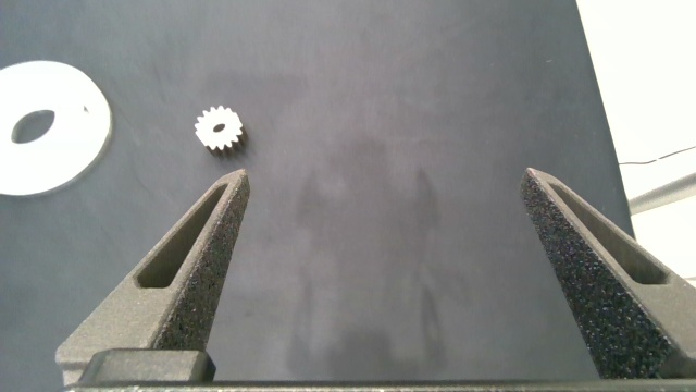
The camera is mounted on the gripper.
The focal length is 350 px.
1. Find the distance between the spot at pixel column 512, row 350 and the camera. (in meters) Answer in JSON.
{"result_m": 0.317}
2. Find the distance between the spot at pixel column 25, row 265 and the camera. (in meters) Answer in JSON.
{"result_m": 0.314}
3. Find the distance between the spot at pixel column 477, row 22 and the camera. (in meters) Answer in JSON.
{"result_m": 0.429}
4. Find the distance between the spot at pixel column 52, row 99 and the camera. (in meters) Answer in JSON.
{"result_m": 0.363}
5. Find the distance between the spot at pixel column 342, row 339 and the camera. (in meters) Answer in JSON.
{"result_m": 0.309}
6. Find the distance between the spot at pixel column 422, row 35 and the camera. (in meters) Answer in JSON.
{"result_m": 0.417}
